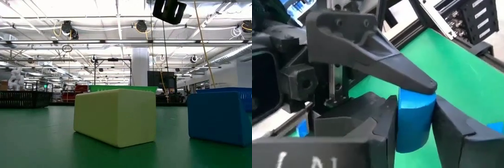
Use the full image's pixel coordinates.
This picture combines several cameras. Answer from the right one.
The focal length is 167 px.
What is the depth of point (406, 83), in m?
0.100
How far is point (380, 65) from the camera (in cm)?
10.5
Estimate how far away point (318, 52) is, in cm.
10.8
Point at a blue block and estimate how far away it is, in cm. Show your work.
Position in the image: (413, 117)
Edge pixels: (412, 151), (417, 92)
Apparent size = √((417 − 412)² + (151 − 92)²) = 59 px
Physical size ≈ 3.4 cm
Distance = focal length × physical size / apparent size = 167 × 3.4 / 59 = 9.6 cm
